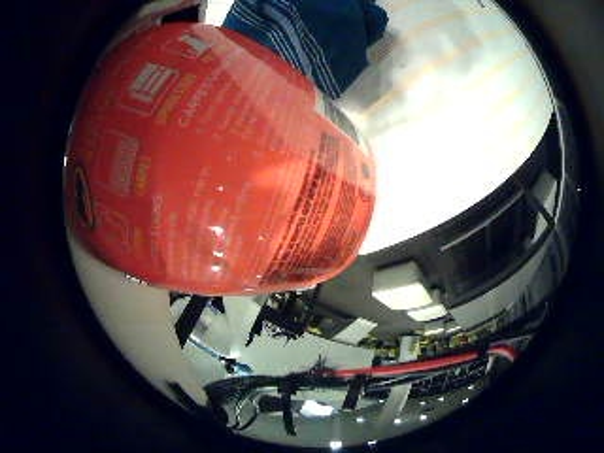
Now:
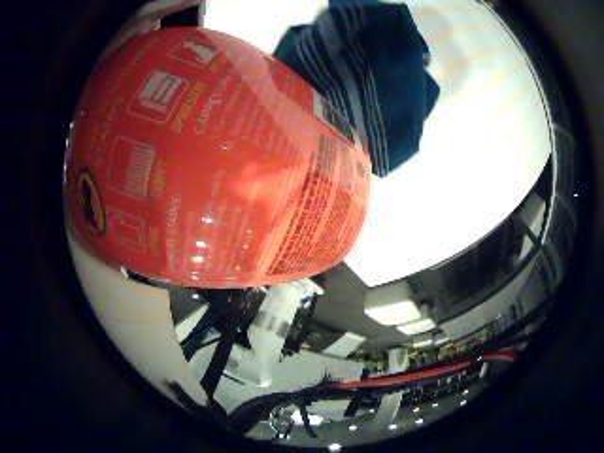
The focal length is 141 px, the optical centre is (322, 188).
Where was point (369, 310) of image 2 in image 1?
[377, 294]
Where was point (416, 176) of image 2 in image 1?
[385, 106]
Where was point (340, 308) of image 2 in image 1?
[348, 291]
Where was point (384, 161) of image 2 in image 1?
[329, 79]
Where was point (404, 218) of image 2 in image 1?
[382, 158]
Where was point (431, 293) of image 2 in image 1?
[442, 277]
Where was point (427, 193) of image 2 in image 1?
[404, 125]
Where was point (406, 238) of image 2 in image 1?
[390, 186]
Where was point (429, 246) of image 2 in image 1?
[421, 198]
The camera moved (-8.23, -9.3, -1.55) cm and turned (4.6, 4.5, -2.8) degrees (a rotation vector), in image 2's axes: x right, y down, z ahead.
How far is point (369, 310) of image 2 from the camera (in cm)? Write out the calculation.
Match in image 1: (377, 294)
Lens distortion: too large to triangulate
Depth by eye ≈ 108.2 cm
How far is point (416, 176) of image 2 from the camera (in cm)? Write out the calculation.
Match in image 1: (385, 106)
Lens distortion: too large to triangulate
Depth by eye ≈ 23.8 cm
